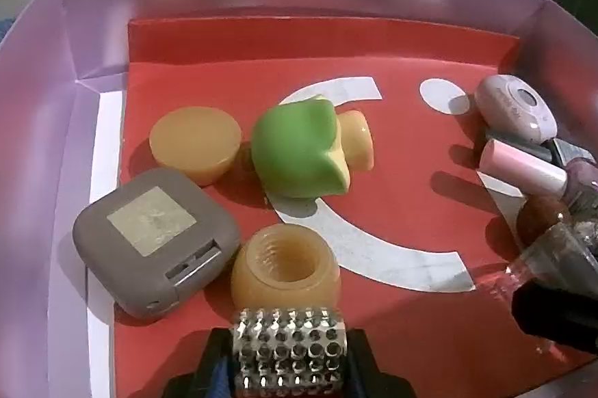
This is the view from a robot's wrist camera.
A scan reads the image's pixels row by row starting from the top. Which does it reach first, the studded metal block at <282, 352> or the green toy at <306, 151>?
the green toy
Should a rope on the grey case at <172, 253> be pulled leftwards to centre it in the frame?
no
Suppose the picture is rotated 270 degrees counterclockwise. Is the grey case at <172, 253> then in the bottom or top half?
top
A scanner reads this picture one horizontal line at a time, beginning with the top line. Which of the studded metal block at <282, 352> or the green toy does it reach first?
the green toy
